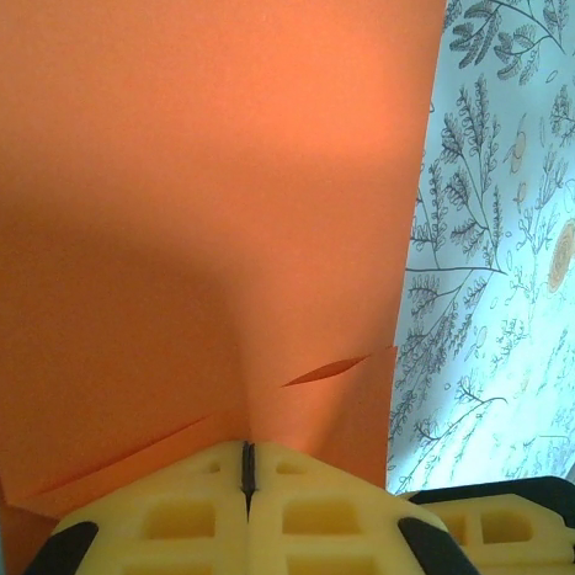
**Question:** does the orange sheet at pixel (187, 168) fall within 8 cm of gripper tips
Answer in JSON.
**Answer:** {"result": true}

